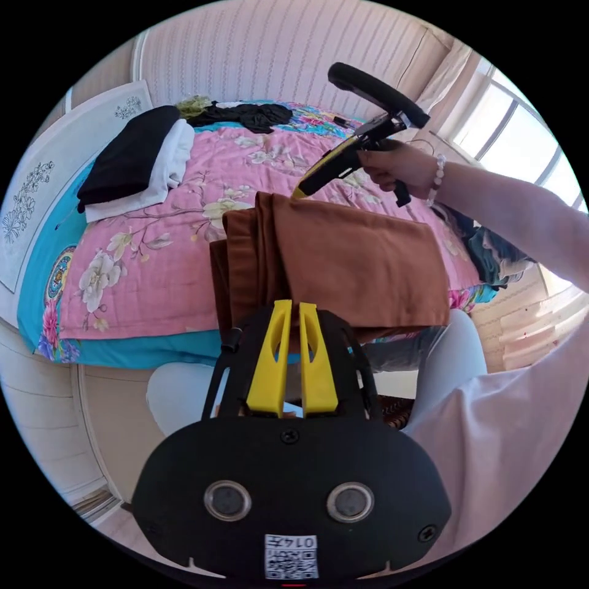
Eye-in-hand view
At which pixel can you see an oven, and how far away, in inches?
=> No oven in view, so I can't say.
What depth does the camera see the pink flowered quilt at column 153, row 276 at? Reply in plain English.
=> Estimated at 9.7 inches.
